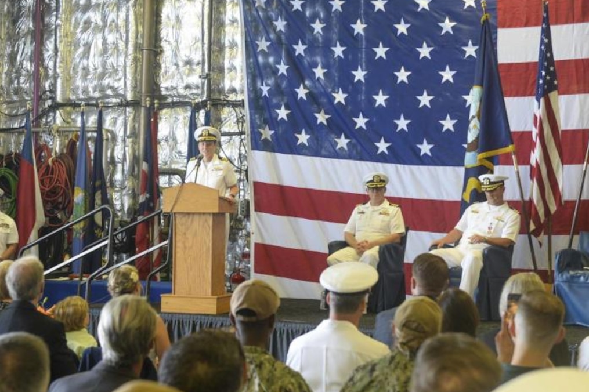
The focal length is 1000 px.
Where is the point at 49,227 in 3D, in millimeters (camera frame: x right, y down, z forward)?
(-2718, 344, 10938)

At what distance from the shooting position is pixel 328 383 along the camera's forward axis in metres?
3.50

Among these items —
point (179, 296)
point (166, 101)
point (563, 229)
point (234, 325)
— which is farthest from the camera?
point (166, 101)

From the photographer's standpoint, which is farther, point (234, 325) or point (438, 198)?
point (438, 198)

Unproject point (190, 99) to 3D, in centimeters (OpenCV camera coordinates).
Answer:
(-113, -105, 1076)

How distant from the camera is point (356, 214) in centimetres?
786

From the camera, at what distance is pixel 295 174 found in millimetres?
8831

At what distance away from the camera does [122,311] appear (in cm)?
276

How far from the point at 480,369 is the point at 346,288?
198cm

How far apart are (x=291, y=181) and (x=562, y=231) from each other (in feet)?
7.71

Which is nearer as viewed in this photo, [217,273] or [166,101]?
[217,273]

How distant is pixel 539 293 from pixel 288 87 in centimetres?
611

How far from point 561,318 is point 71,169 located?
8698 mm

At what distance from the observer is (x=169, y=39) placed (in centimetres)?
1092

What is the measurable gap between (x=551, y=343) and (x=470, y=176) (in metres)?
4.80

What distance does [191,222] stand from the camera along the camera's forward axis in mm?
6670

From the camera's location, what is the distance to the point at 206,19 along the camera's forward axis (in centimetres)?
1067

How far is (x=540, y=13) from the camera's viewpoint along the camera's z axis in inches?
316

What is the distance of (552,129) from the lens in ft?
24.5

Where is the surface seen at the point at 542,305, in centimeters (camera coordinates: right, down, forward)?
(70, 31, 287)

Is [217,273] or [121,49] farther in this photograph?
[121,49]

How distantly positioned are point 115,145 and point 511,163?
16.1ft

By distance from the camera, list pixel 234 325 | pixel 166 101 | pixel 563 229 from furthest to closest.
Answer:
pixel 166 101 → pixel 563 229 → pixel 234 325
